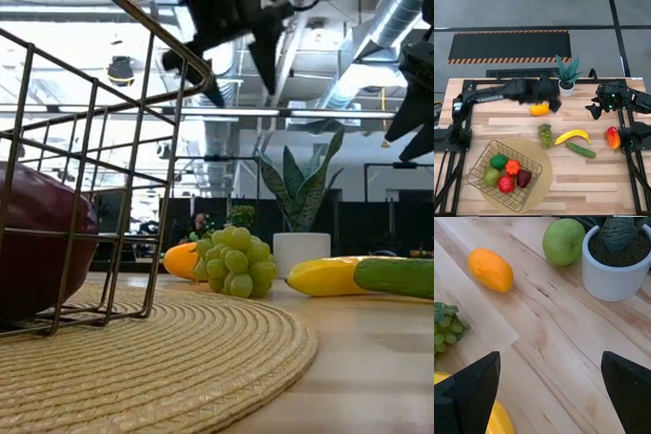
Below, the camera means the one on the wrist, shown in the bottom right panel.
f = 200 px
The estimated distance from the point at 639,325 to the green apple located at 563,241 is 0.170 m.
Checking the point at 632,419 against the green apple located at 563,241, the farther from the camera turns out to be the green apple located at 563,241.
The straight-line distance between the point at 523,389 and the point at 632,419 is 0.213 m.
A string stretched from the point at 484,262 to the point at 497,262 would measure 0.024 m.
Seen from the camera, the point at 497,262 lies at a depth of 0.323 m.
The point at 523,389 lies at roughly 0.277 m from the camera.
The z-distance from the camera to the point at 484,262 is 0.326 m.
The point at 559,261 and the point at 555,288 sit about 0.046 m from each other.
